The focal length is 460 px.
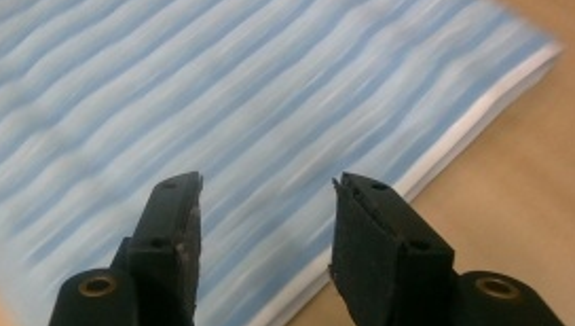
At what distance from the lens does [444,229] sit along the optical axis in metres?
0.196

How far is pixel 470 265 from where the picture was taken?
190 mm

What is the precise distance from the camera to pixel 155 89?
0.224 m

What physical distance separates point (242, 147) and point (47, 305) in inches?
4.23

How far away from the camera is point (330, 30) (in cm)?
24.4

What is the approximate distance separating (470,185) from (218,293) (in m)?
0.115

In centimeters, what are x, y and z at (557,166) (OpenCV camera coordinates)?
(11.3, 0.2, 21.1)

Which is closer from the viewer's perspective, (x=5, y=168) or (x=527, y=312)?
(x=527, y=312)

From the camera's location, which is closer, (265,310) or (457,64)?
(265,310)

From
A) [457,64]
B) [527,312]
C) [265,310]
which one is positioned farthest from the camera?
[457,64]

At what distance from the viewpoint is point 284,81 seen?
0.228m

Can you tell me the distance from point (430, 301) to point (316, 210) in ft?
0.394

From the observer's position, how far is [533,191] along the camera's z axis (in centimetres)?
20.6

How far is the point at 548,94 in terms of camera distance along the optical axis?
0.229 meters

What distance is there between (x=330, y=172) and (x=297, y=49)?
71 mm

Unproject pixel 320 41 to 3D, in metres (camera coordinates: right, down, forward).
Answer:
(0.015, -0.061, 0.240)

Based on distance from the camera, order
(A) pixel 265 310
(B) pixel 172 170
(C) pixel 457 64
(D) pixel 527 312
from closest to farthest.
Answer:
(D) pixel 527 312 → (A) pixel 265 310 → (B) pixel 172 170 → (C) pixel 457 64

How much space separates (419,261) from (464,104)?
0.165 meters

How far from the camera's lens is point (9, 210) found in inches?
7.59

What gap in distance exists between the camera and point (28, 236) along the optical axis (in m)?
0.188

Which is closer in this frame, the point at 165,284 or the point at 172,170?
the point at 165,284

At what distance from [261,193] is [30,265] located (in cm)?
10.4

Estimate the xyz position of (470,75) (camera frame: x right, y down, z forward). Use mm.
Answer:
(84, -41, 232)
